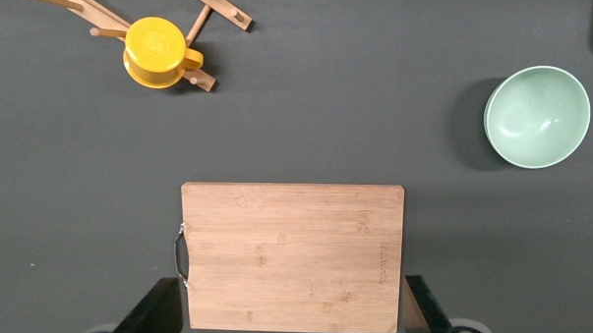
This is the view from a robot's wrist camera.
[INFO] axial distance tip to the wooden cutting board near x=287, y=256: 0.407 meters.
[INFO] the wooden cutting board near x=287, y=256 side relative to gripper (left/right): Left.
